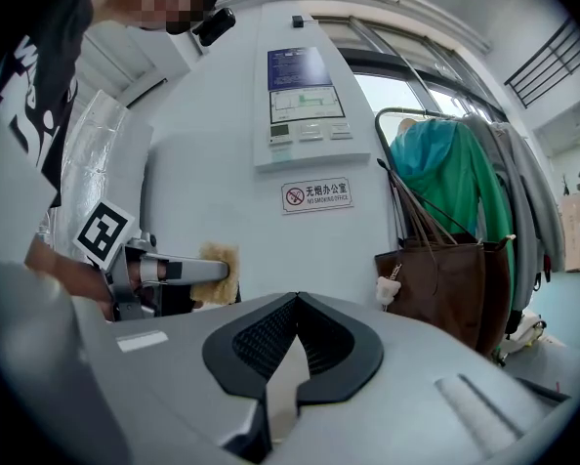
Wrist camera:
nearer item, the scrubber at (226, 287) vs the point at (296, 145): the scrubber at (226, 287)
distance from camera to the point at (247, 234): 20.3 in
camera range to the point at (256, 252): 20.0 in
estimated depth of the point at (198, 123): 22.3 in
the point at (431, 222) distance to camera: 11.0 in
